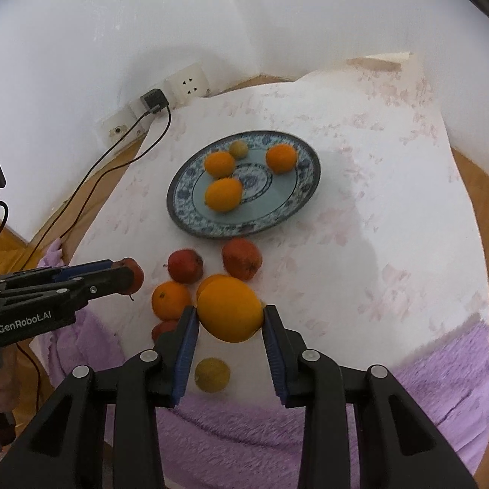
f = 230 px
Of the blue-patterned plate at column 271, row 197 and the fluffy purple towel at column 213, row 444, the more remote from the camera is the blue-patterned plate.
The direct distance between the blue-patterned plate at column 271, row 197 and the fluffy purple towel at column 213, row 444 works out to 8.8 inches.
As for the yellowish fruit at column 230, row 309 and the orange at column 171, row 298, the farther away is the orange.
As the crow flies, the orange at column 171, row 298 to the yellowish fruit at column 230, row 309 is 3.3 inches.
